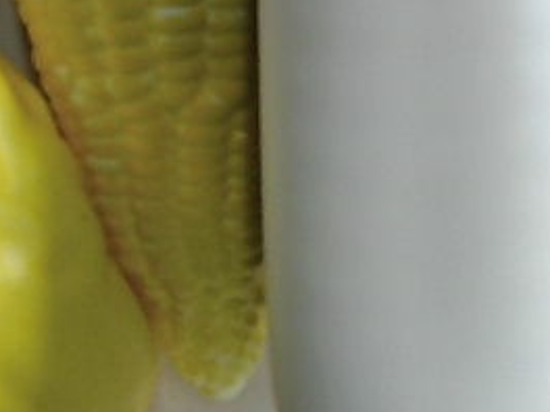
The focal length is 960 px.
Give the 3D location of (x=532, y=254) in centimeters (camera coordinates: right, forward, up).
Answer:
(2.8, 10.5, -0.5)

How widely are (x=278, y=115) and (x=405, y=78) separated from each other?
0.053ft

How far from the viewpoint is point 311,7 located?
103 millimetres

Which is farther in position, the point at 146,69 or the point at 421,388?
the point at 146,69

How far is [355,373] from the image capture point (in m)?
0.108

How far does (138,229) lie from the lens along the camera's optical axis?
14.7 cm

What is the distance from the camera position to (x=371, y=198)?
10.4 cm

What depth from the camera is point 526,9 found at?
100 mm

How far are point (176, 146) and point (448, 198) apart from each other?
0.047 m

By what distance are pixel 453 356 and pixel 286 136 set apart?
0.099 ft

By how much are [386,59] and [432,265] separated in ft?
0.074

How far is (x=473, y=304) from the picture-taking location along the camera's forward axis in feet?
0.342

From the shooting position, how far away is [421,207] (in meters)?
0.103

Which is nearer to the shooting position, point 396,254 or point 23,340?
point 396,254

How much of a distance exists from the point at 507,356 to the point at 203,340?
0.062 m

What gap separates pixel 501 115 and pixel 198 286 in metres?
0.063

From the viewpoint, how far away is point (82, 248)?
0.151 meters

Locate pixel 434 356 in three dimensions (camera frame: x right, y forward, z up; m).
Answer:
(0.017, 0.105, -0.016)

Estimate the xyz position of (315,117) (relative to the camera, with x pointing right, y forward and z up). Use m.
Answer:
(0.004, 0.105, 0.010)

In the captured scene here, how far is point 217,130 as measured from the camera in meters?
0.133
